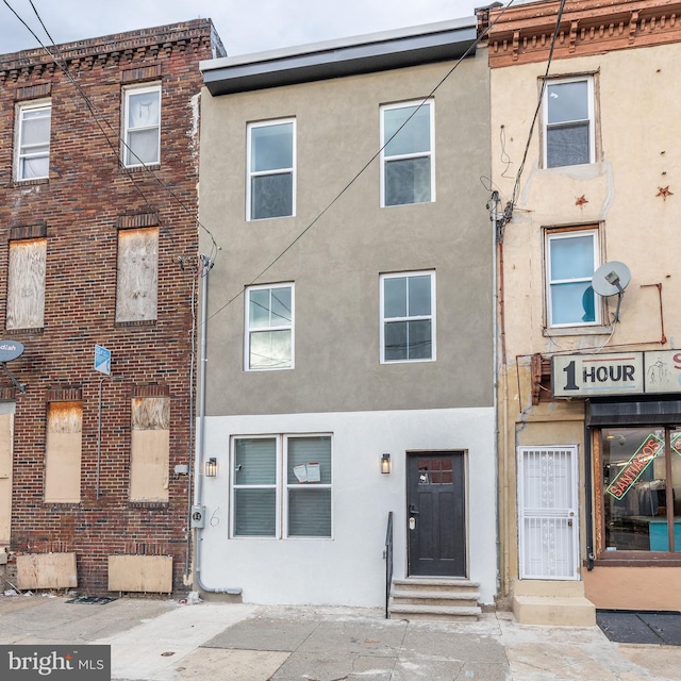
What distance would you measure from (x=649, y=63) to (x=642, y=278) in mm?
3303

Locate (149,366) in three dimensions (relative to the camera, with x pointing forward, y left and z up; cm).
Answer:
(1208, 322, -44)

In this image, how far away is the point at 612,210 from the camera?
418 inches

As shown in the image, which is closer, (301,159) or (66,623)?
(66,623)

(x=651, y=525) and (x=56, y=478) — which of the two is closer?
(x=651, y=525)

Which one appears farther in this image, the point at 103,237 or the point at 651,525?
the point at 103,237

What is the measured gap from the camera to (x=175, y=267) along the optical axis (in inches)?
481

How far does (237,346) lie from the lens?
38.9 feet

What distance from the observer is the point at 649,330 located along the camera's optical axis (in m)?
10.2

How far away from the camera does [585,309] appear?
419 inches

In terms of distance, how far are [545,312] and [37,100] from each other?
9970mm

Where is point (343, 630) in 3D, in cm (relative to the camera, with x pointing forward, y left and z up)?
(948, -4, -383)

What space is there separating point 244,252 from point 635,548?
24.7 feet

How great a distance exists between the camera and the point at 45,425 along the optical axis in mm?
12422

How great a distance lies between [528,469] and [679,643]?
2.88 meters

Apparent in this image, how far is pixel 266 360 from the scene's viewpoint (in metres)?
11.9

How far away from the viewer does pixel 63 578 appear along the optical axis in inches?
464

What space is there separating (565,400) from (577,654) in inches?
139

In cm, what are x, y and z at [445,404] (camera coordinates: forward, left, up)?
(1085, -159, -97)

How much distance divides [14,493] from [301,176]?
7.34 metres

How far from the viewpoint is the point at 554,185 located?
10.9 meters
